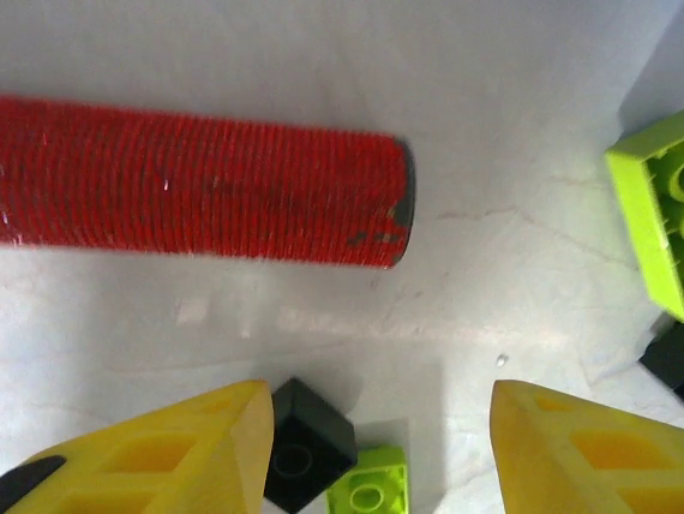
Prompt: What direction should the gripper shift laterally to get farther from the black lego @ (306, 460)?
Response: right

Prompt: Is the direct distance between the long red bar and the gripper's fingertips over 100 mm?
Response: no

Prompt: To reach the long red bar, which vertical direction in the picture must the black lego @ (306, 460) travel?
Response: up

